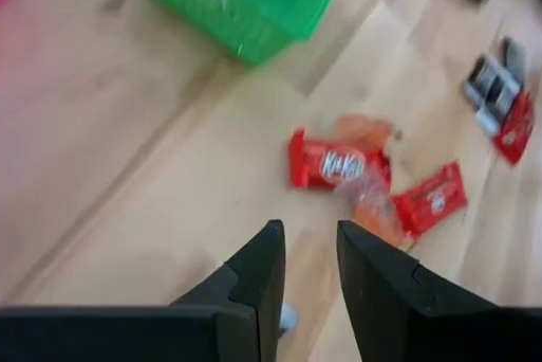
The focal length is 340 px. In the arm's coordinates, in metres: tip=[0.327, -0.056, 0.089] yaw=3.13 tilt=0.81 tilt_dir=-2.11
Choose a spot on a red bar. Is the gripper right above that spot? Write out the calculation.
Red bar: pixel (338, 164)
Spot straight below the gripper: (219, 258)
Error right in the picture: about 0.071 m
Error up in the picture: about 0.062 m
Picture right, in the arm's axes = (cos(yaw), sin(yaw)) = (cos(3.13), sin(3.13)) = (-1.000, 0.012)
Picture up, in the arm's axes = (-sin(yaw), cos(yaw)) = (-0.012, -1.000)
Move = error right * picture right + error up * picture up = 0.071 * (-1.000, 0.012) + 0.062 * (-0.012, -1.000) = (-0.072, -0.061) m
Goal = tip + move = (0.327, -0.056) + (-0.072, -0.061) = (0.255, -0.117) m
Distance to move = sqrt((-0.072)^2 + (-0.061)^2) = 0.094 m
Lined up (within 0.02 m)? 0.094 >= 0.02, so no
